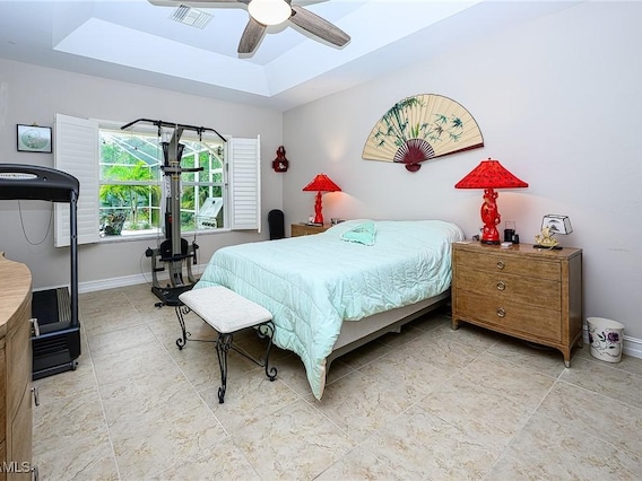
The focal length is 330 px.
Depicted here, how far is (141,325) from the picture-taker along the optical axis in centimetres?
298

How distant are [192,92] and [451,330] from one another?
4.43m

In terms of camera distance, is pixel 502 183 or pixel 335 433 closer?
pixel 335 433

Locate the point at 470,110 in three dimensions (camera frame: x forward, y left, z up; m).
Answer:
(3.24, -1.47, 1.28)

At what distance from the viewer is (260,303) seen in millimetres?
2308

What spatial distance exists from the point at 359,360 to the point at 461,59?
3046 millimetres

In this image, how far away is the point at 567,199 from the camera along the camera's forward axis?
2708mm

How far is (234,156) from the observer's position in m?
5.03

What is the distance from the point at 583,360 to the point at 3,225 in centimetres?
558

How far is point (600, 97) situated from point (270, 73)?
374 cm

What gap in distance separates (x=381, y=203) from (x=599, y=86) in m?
2.25

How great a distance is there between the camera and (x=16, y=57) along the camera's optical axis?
339cm

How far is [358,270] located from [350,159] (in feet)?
8.79

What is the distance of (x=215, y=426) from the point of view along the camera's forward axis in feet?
5.50

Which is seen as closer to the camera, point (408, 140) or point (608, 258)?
point (608, 258)

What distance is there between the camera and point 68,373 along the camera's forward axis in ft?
7.06

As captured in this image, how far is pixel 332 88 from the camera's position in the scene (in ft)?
14.7

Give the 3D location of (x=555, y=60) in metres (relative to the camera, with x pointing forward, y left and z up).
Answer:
(2.71, -1.92, 1.48)

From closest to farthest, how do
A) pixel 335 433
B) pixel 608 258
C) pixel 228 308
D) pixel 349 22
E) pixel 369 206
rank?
pixel 335 433 < pixel 228 308 < pixel 608 258 < pixel 349 22 < pixel 369 206

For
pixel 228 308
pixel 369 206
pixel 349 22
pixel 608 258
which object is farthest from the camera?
pixel 369 206

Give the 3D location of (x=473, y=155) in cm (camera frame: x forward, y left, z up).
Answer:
(326, -150, 84)

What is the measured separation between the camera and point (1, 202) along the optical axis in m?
3.47
